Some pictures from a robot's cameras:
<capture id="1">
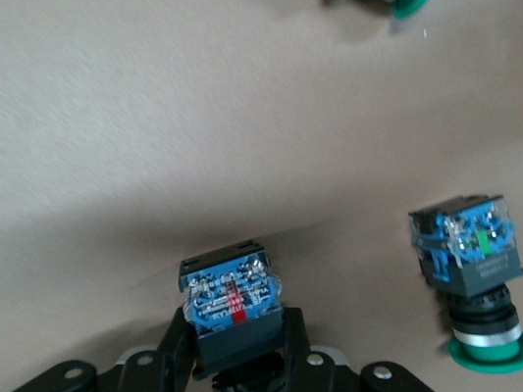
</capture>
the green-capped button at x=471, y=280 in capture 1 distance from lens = 6.6 inches
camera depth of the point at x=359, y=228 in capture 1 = 7.2 inches
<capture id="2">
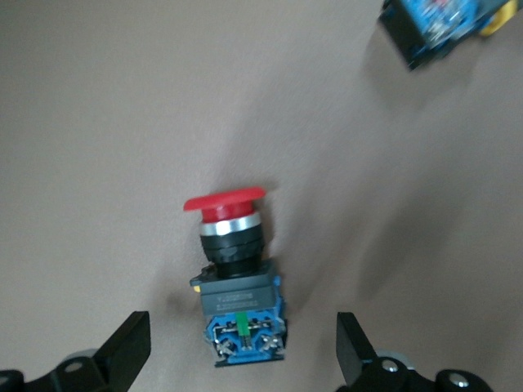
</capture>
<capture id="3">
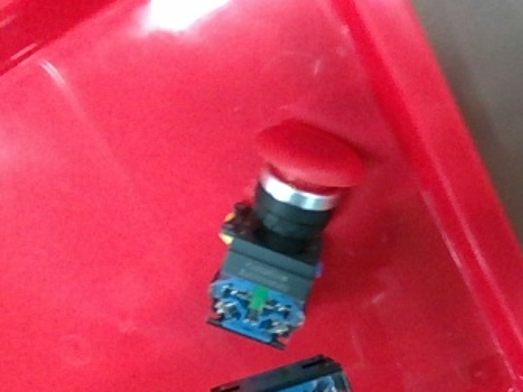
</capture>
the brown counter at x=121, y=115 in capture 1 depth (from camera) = 6.0 inches
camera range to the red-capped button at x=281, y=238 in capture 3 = 8.5 inches
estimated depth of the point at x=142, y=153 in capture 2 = 6.8 inches
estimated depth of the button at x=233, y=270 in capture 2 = 5.7 inches
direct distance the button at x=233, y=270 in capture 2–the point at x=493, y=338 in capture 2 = 5.3 inches
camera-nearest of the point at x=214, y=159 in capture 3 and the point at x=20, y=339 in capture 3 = The point at x=214, y=159 in capture 3
